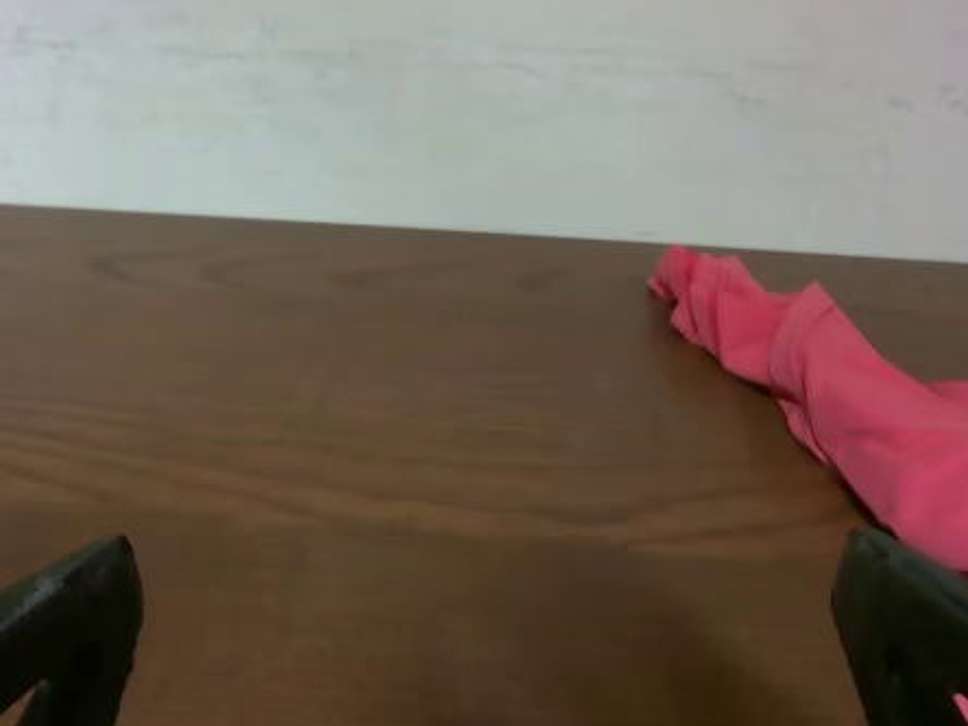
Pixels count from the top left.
1. How far is the red cloth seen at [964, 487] from the end of the gripper fingers?
Distance from the fingertips to the red cloth: 28.5 centimeters.
